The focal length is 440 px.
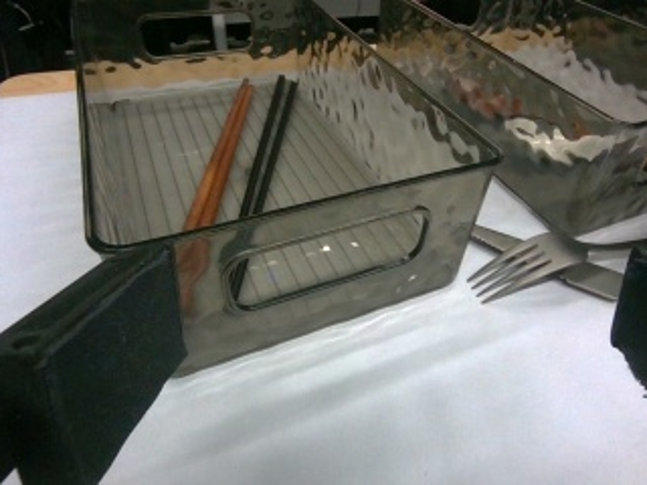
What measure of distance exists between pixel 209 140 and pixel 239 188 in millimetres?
63

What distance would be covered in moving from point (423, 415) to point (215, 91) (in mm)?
304

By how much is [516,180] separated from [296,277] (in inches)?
6.21

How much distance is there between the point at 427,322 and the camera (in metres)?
0.208

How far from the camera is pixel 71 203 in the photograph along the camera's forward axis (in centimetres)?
26.9

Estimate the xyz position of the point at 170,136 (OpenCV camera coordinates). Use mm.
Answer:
(-107, -75, 319)

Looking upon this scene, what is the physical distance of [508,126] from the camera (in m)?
0.268

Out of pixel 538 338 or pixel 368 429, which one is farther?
pixel 538 338

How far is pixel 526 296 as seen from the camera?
8.67 inches

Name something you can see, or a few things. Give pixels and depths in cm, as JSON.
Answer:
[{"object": "fork tines", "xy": [524, 263], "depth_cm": 21.9}]

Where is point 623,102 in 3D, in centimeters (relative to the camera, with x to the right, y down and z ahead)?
(24.5, -11.5, 33.9)

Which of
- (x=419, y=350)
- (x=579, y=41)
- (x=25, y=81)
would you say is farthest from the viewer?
(x=25, y=81)

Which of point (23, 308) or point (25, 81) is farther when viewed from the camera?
point (25, 81)

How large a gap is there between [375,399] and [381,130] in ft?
0.524

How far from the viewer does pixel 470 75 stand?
29.0cm

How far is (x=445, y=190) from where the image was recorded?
17.2cm

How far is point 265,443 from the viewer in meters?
0.167

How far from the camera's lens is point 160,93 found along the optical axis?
1.191 feet
